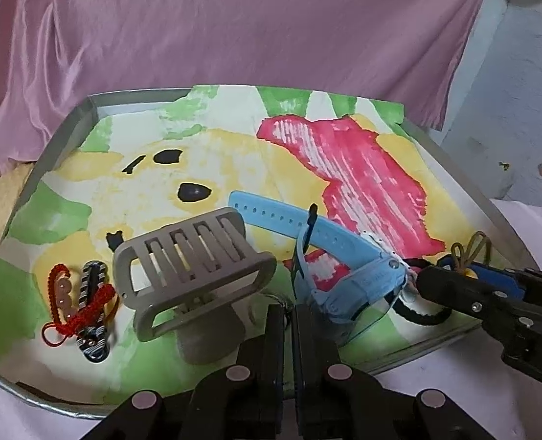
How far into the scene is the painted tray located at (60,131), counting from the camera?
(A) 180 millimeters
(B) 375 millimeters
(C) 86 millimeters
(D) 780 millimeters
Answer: (A) 180 millimeters
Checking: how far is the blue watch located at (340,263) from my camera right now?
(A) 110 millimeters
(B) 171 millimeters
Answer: (B) 171 millimeters
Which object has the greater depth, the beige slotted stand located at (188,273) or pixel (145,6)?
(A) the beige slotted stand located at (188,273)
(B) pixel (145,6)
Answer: (B) pixel (145,6)
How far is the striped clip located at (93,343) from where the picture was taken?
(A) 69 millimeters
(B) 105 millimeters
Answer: (B) 105 millimeters
